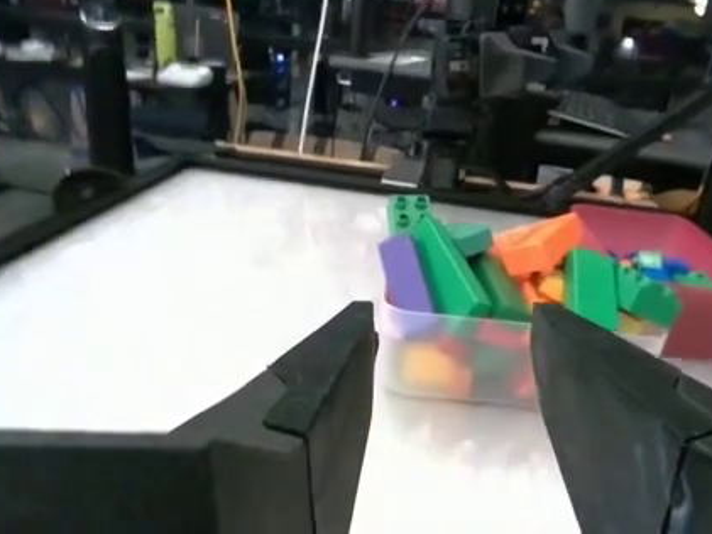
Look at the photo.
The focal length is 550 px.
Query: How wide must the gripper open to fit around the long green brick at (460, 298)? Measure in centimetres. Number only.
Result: 2.8
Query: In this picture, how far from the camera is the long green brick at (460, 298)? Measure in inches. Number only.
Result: 13.5
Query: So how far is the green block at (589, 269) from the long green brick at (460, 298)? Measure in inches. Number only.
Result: 3.6
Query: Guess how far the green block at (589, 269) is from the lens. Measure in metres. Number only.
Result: 0.362
